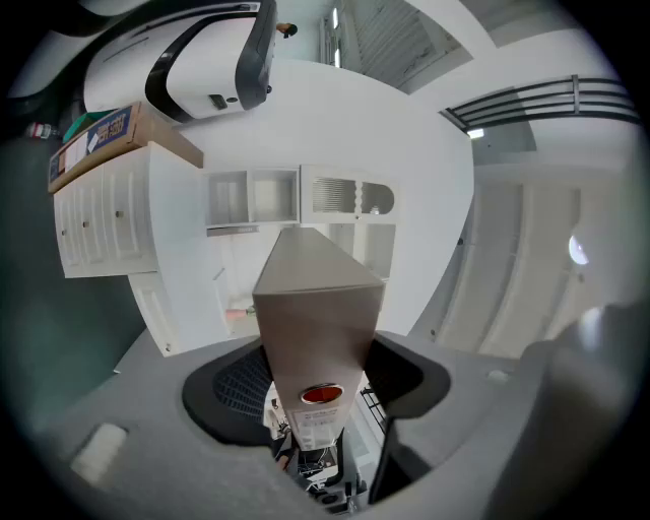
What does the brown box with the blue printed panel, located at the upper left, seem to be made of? It seems to be made of cardboard.
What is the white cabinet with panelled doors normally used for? Storing household items
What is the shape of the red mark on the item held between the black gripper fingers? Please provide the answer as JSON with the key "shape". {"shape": "oval"}
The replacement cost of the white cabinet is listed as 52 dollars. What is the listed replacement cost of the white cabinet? 52 dollars
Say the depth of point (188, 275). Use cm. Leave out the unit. 51.6
